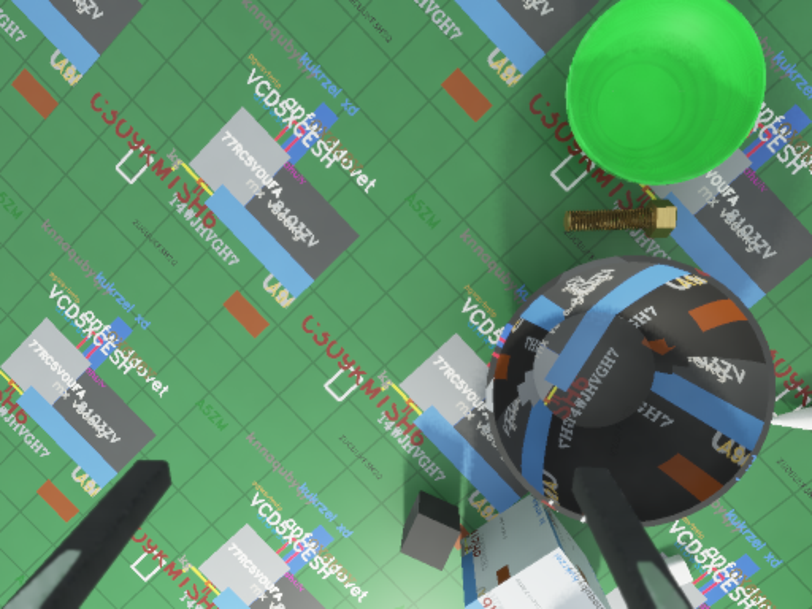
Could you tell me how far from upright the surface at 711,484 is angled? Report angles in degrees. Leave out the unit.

15

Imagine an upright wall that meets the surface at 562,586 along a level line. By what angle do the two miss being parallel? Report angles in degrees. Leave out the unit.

90

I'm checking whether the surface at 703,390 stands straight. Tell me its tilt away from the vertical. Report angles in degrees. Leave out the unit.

34

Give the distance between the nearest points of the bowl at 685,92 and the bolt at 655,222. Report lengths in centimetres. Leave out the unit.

1.4

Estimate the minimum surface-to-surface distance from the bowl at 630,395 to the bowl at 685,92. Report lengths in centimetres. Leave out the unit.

4.0

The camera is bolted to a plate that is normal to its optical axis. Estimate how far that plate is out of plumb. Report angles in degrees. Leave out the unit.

83

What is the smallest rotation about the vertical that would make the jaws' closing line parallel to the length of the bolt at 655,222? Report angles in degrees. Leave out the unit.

2

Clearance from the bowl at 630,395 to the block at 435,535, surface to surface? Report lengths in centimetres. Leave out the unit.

5.7

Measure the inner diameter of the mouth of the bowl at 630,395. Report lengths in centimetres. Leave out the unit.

13.2

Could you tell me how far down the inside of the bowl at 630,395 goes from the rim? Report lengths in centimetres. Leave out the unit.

5.2

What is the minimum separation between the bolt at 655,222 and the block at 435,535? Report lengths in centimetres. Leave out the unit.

18.4

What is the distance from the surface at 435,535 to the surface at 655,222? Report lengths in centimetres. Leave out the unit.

21.8

